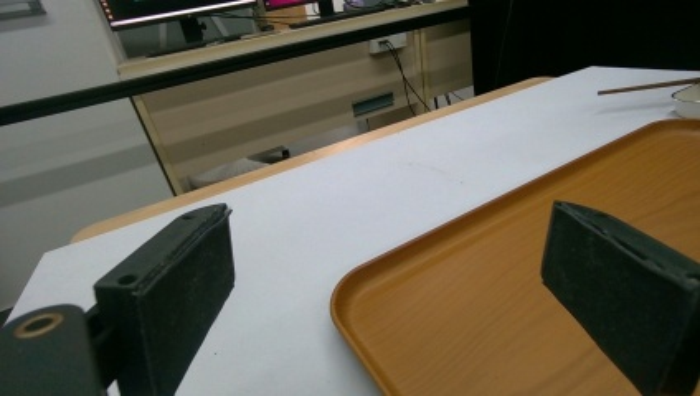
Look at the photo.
proximity winner the point at x=583, y=372 vs the point at x=557, y=236: The point at x=557, y=236
proximity winner the point at x=474, y=126 vs the point at x=28, y=136: The point at x=474, y=126
proximity winner the point at x=425, y=63 vs the point at x=278, y=314: The point at x=278, y=314
depth of the point at x=671, y=294: 6.1 centimeters
point-to-point distance the point at x=278, y=314–the point at x=425, y=63: 157.4 centimeters
